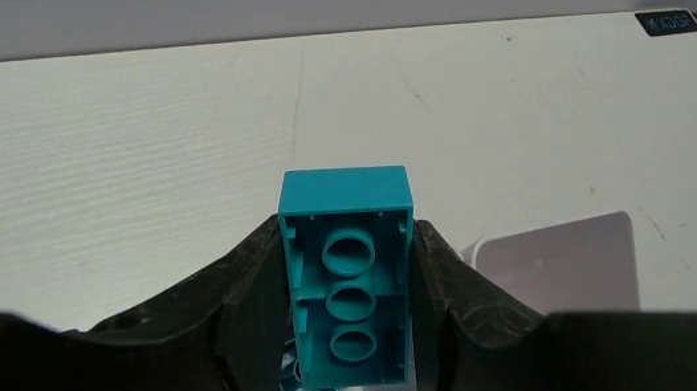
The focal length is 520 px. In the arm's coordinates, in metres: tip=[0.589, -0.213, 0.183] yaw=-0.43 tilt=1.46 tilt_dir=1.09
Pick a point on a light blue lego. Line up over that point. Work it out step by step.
Light blue lego: at (346, 219)
Where the gripper would land: (351, 230)
Error right in the picture ≈ -0.007 m
Error up in the picture ≈ -0.004 m
Picture right, in the arm's axes = (cos(yaw), sin(yaw)) = (cos(-0.43), sin(-0.43)) = (0.909, -0.417)
Picture up, in the arm's axes = (-sin(yaw), cos(yaw)) = (0.417, 0.909)
Move = error right × picture right + error up × picture up = -0.007 × (0.909, -0.417) + (-0.004) × (0.417, 0.909) = (-0.008, -0.001) m
Goal = tip + move = (0.589, -0.213) + (-0.008, -0.001) = (0.581, -0.214) m
Distance to move = √((-0.008)² + (-0.001)²) = 0.008 m
Already lined up (within 0.02 m)? 0.008 < 0.02, so yes
